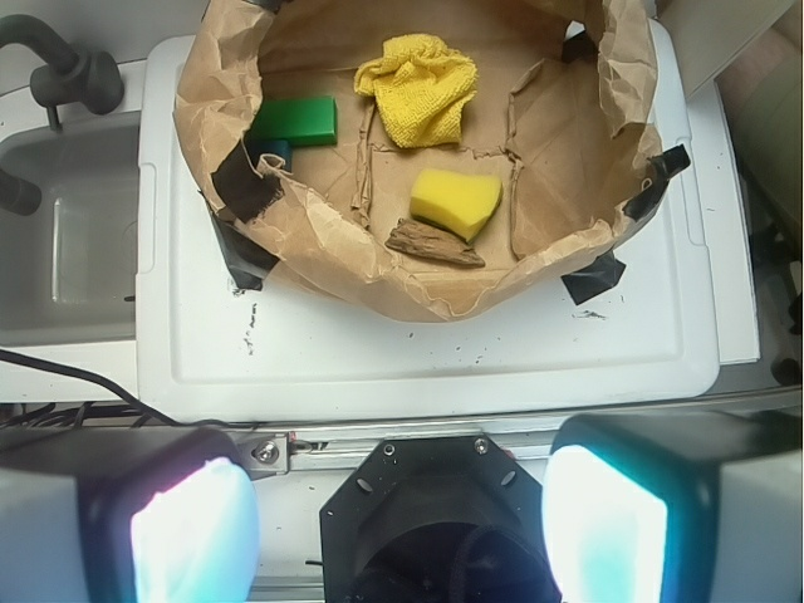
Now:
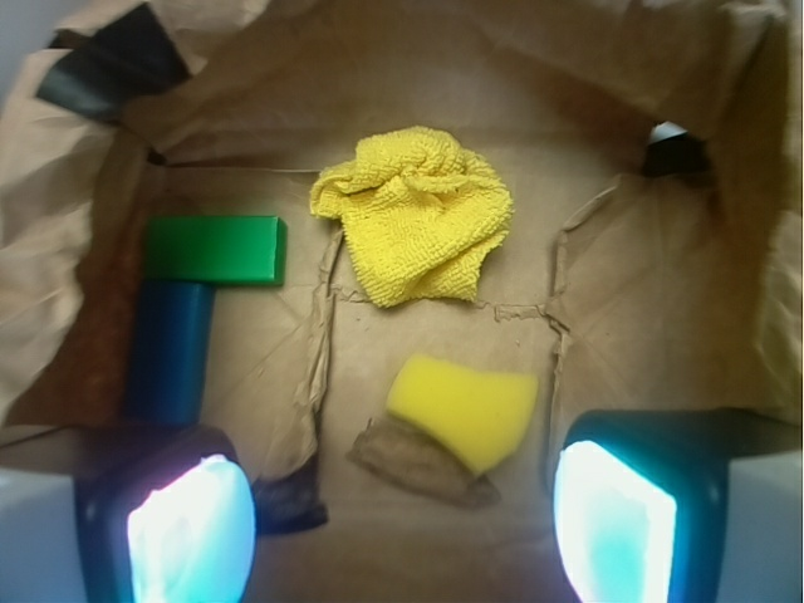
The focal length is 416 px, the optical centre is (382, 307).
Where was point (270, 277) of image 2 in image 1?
[332, 132]
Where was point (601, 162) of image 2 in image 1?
[535, 57]
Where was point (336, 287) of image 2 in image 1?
[371, 142]
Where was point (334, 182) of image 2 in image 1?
[370, 69]
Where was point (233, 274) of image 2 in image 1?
[307, 132]
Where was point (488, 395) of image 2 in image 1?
[470, 186]
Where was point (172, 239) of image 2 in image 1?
[265, 115]
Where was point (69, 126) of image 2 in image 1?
[254, 12]
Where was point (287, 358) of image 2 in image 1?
[343, 187]
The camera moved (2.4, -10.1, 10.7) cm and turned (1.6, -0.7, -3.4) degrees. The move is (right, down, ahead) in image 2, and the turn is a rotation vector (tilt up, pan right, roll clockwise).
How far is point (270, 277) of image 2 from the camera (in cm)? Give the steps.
In image 1: (332, 132)
Lens distortion: small
Corrected for the turn = (332, 132) rotated by (-1.6, 0.7, 3.4) degrees = (348, 143)
Shift in y = 143 - 277 = -134 px
Pixels from centre = 143 - 307 = -164 px
Depth = (focal length × move down - pixels from centre × move ahead) / shift = (416 × (-10.1) - (-164) × 10.7) / (-134) = (-4201.6 - (-1754.8)) / (-134) = -2446.8 / (-134) = 18.3 cm
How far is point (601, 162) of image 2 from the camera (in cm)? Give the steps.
In image 1: (535, 57)
Lens distortion: too large to triangulate
Estimated depth ≈ 19.0 cm
